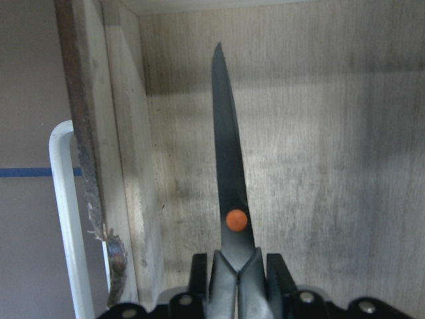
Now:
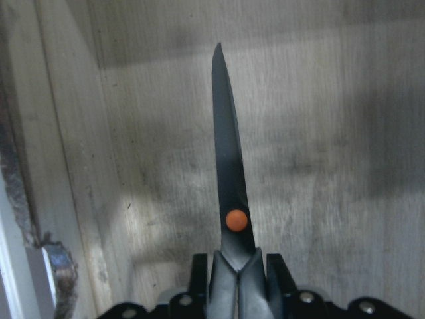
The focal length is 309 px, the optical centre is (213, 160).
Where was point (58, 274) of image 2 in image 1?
[112, 259]
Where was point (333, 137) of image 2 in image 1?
[334, 162]
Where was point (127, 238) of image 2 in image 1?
[159, 232]
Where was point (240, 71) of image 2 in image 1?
[261, 105]
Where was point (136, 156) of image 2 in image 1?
[171, 167]
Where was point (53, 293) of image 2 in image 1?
[108, 273]
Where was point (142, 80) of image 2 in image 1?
[181, 107]
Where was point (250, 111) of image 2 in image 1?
[267, 137]
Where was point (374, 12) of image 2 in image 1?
[375, 64]
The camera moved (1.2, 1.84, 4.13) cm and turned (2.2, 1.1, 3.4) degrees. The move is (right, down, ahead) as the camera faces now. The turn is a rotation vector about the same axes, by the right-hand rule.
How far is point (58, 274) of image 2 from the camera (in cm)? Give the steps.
In image 1: (112, 259)
Lens distortion: small
Without the rotation = (112, 259) rotated by (-2.2, -1.1, -3.4) degrees = (111, 279)
Disparity in x = 111 - 58 = 53 px
Pixels from centre = 111 - 213 = -102 px
Depth = (focal length * move right - pixels from centre * move ahead) / disparity = (309 * 1.2 - (-102) * 4.13) / 53 = (370.8 - (-421.26)) / 53 = 792.06 / 53 = 14.9 cm
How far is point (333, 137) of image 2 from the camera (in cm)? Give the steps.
In image 1: (334, 162)
Lens distortion: small
Without the rotation = (334, 162) rotated by (-2.2, -1.1, -3.4) degrees = (328, 167)
Disparity in y = 167 - 137 = 30 px
Pixels from centre = 167 - 160 = 7 px
Depth = (focal length * move down - pixels from centre * move ahead) / disparity = (309 * 1.84 - 7 * 4.13) / 30 = (568.56 - 28.91) / 30 = 539.65 / 30 = 18.0 cm
